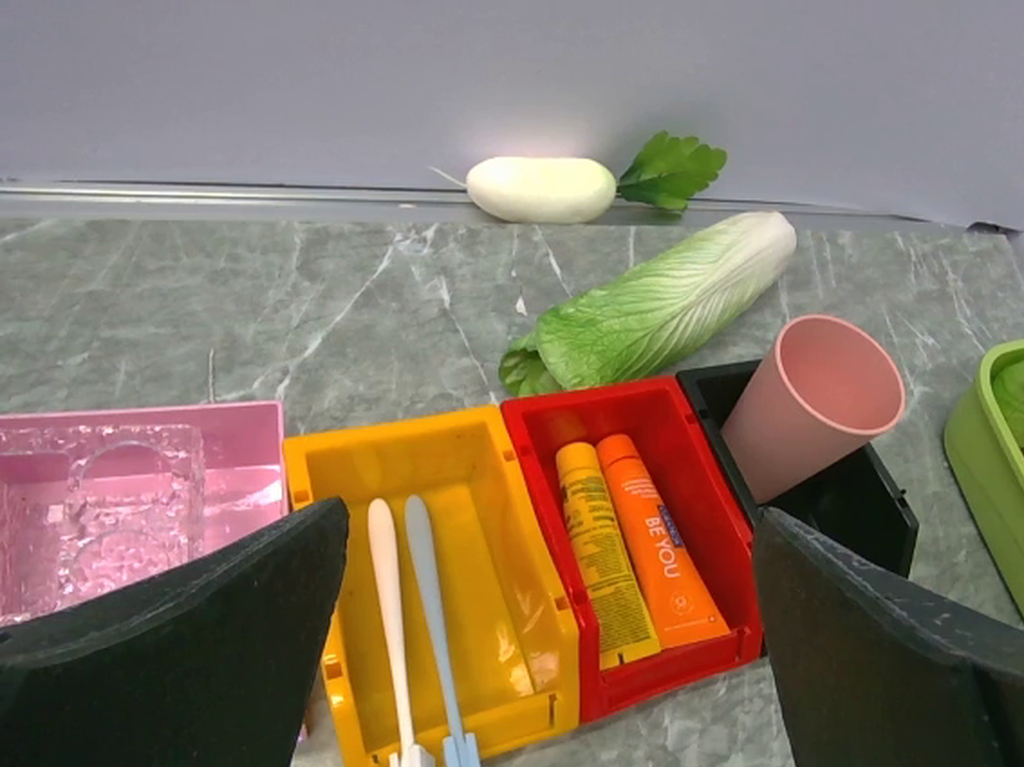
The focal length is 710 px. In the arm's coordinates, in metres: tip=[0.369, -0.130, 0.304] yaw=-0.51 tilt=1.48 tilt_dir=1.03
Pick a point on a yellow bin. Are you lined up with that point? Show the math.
Yellow bin: pixel (512, 627)
Spot straight below the gripper: (429, 739)
Offset right in the image ≈ 0.044 m
Offset up in the image ≈ 0.075 m
Image right, in the arm's axes = (cos(yaw), sin(yaw)) = (cos(-0.51), sin(-0.51)) = (0.873, -0.488)
Image up, in the arm's axes = (-sin(yaw), cos(yaw)) = (0.488, 0.873)
Move = offset right × image right + offset up × image up = 0.044 × (0.873, -0.488) + 0.075 × (0.488, 0.873) = (0.075, 0.044) m
Goal = tip + move = (0.369, -0.130) + (0.075, 0.044) = (0.444, -0.086) m
Distance to move = √(0.075² + 0.044²) = 0.087 m
Lined up (within 0.02 m)? 0.087 ≥ 0.02, so no
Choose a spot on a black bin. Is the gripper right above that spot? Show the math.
Black bin: pixel (853, 500)
Spot straight below the gripper: (429, 739)
Offset right in the image ≈ 0.270 m
Offset up in the image ≈ 0.171 m
Image right, in the arm's axes = (cos(yaw), sin(yaw)) = (cos(-0.51), sin(-0.51)) = (0.873, -0.488)
Image up, in the arm's axes = (-sin(yaw), cos(yaw)) = (0.488, 0.873)
Move = offset right × image right + offset up × image up = 0.270 × (0.873, -0.488) + 0.171 × (0.488, 0.873) = (0.319, 0.018) m
Goal = tip + move = (0.369, -0.130) + (0.319, 0.018) = (0.688, -0.112) m
Distance to move = √(0.319² + 0.018²) = 0.320 m
Lined up (within 0.02 m)? 0.320 ≥ 0.02, so no
